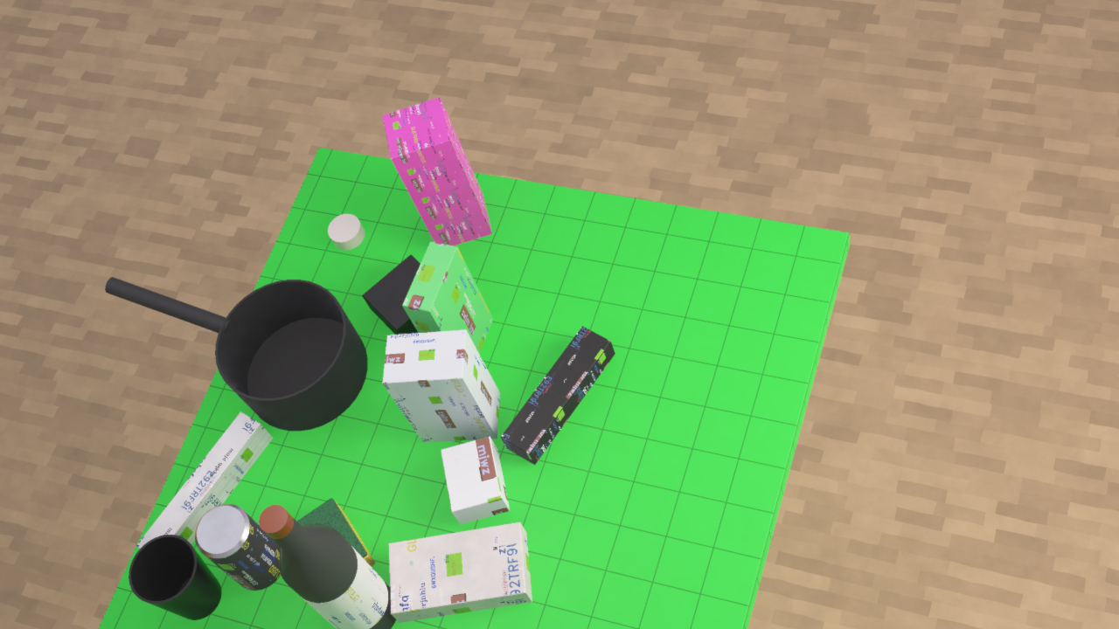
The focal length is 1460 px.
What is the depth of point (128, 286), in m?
1.87
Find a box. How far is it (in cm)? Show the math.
Location: (211, 480)
Edge pixels: (172, 534), (258, 423)
Size in the image = √((258 - 172)² + (534 - 423)²) = 140 px
True size ≈ 16.8 cm
Depth = focal length · true size / size in the image = 1460 · 16.8 / 140 = 175.2 cm
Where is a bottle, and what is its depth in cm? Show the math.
Location: (328, 572)
Edge pixels: (300, 596), (351, 545)
Size in the image = √((351 - 300)² + (596 - 545)²) = 72 px
True size ≈ 7.4 cm
Depth = focal length · true size / size in the image = 1460 · 7.4 / 72 = 150.1 cm
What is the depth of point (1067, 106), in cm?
292.7
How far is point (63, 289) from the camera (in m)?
3.21
